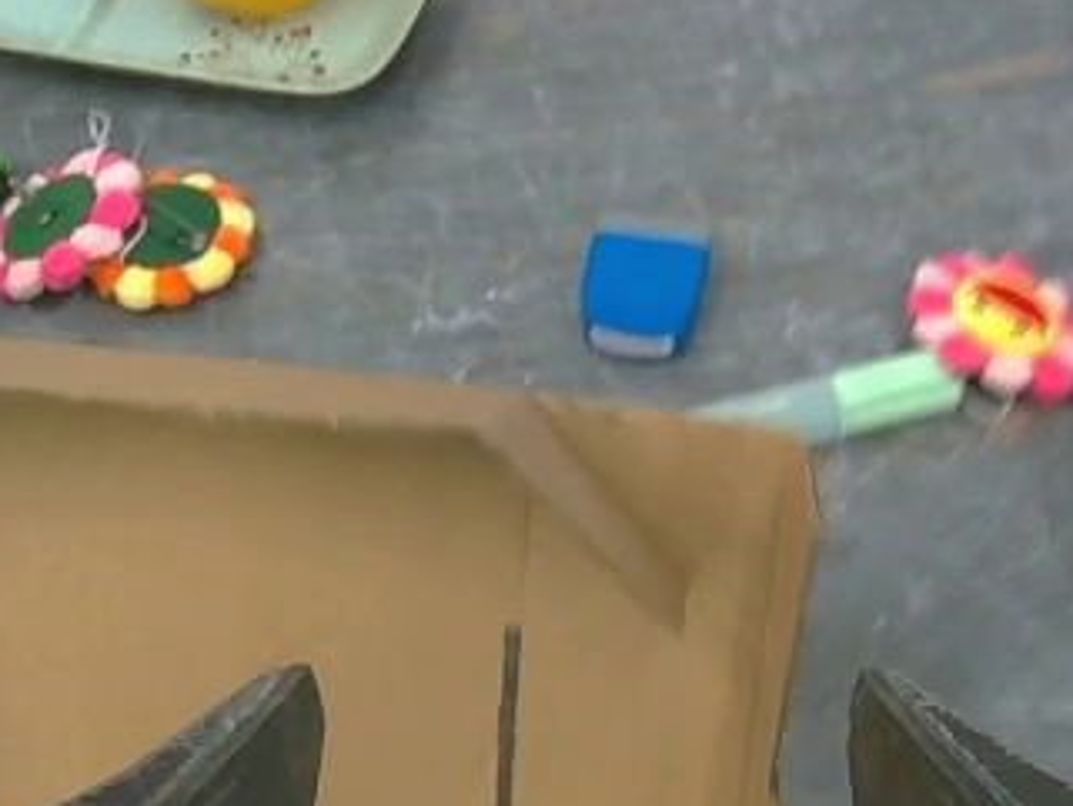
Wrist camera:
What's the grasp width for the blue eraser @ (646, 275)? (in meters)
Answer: 0.043 m
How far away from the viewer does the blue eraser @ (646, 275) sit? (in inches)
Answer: 18.4 in
